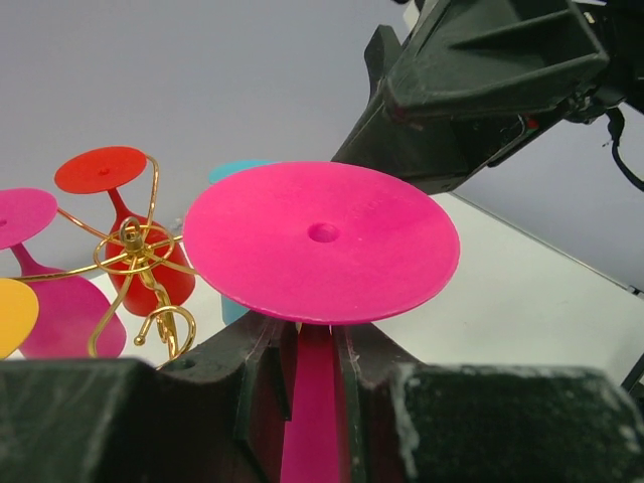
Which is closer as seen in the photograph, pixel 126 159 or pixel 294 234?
pixel 294 234

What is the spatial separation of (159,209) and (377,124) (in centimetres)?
69.3

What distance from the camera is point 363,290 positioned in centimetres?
9.3

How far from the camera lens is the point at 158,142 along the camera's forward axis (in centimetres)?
70.0

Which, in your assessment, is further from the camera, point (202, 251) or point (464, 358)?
point (464, 358)

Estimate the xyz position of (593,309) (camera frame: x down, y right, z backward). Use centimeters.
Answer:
(11.2, 46.5, -68.0)

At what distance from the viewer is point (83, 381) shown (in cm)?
3.3

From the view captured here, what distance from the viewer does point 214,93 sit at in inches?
28.16

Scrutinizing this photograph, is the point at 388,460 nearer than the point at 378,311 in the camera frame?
Yes

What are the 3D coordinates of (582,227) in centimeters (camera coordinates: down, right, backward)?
(-3.6, 52.6, -80.2)

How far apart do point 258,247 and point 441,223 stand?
0.172 ft

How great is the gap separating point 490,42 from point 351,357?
126 millimetres

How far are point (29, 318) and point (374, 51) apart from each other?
9.71 inches

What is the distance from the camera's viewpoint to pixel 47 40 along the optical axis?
526mm

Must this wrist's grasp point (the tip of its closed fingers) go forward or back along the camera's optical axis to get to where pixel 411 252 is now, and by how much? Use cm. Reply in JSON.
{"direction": "back", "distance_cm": 4.5}

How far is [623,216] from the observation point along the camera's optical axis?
73.6 centimetres

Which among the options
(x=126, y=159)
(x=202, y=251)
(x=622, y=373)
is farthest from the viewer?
(x=622, y=373)

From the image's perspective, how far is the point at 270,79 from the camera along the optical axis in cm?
77.2

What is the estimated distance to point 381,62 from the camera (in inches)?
8.17

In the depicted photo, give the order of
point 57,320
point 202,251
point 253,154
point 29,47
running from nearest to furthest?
point 202,251 → point 57,320 → point 29,47 → point 253,154

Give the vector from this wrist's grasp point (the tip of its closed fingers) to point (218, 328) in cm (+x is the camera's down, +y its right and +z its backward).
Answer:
(11.7, -16.8, -48.1)

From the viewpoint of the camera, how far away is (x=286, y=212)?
0.116 metres

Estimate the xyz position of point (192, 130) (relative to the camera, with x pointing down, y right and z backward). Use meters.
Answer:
(-0.213, -0.248, -0.727)

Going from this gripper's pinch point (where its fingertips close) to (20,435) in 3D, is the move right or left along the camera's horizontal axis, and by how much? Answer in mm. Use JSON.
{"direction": "left", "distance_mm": 19}

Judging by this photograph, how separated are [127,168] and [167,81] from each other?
1.264 feet

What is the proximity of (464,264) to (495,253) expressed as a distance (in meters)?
0.080

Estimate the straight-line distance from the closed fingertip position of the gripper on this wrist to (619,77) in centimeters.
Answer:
19.4
